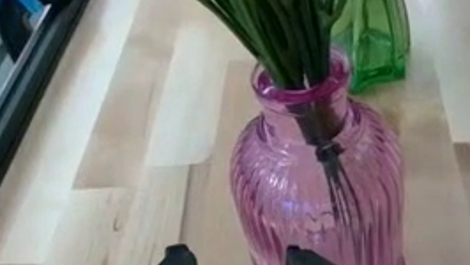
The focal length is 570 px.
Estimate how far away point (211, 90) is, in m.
0.382
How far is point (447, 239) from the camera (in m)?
0.263
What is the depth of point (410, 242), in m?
0.268
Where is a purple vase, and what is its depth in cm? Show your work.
Pixel: (317, 156)
Opposite edges: (237, 210), (401, 170)
Size in pixels = sqrt((401 - 237)^2 + (210 - 170)^2) = 169 px
Actual size: about 5.9 cm
Distance = focal length * actual size / size in pixels = 570 * 5.9 / 169 = 19.9 cm
